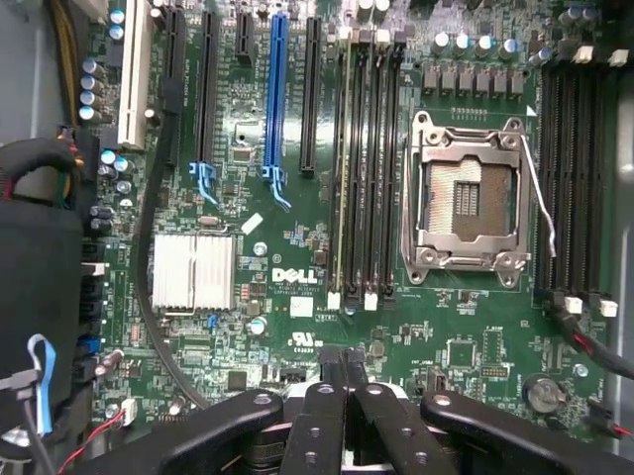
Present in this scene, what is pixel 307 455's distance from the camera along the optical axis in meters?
0.076

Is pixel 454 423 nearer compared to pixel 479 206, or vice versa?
pixel 454 423

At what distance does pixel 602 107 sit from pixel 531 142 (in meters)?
0.050

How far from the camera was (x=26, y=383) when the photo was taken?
0.136 m

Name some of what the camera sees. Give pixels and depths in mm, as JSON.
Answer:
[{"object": "silver heatsink", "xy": [194, 272], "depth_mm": 224}, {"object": "open processor socket", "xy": [466, 192], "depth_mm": 232}, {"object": "thin pale-green strip", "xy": [341, 178], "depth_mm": 230}]

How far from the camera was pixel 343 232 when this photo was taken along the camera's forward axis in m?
0.229

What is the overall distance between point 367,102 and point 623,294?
18.9cm

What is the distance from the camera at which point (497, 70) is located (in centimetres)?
23.5

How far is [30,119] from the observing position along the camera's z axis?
0.201 meters

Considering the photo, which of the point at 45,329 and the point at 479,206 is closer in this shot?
the point at 45,329

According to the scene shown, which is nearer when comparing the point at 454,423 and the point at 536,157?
the point at 454,423

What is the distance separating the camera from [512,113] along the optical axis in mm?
235

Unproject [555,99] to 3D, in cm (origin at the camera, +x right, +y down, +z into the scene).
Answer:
(14.4, -8.6, 23.3)

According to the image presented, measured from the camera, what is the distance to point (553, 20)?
23.6cm

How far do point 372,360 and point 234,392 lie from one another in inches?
3.32

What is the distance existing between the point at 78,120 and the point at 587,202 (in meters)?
0.308

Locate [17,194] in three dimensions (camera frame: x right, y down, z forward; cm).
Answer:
(-14.0, -2.3, 18.1)

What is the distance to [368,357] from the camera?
9.11 inches
